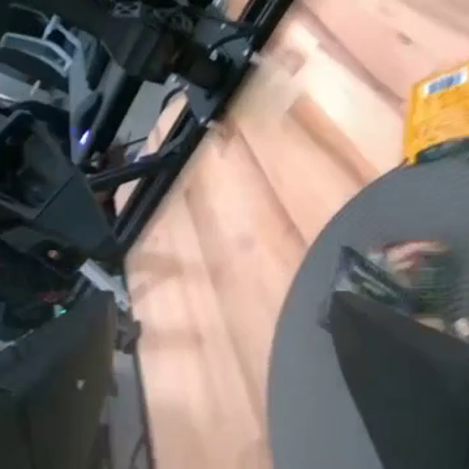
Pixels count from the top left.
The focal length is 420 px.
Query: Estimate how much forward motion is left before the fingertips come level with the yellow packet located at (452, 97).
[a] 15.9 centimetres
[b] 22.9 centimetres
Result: b
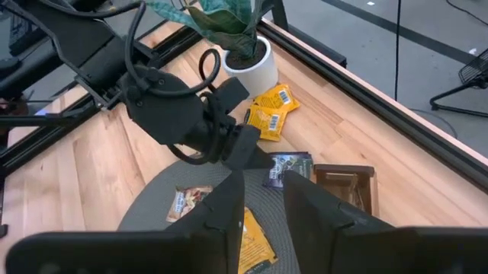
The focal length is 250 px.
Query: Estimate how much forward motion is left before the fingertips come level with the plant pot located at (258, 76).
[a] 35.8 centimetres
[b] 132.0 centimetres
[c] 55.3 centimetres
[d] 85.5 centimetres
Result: a
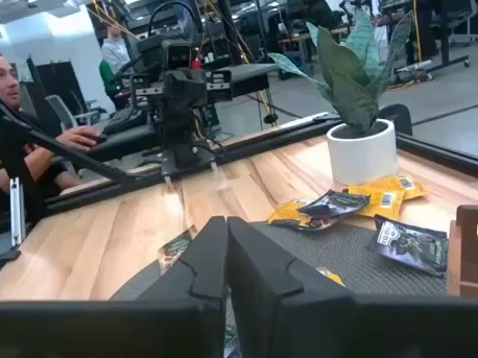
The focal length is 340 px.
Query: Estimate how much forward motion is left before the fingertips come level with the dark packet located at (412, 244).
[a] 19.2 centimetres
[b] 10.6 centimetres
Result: a
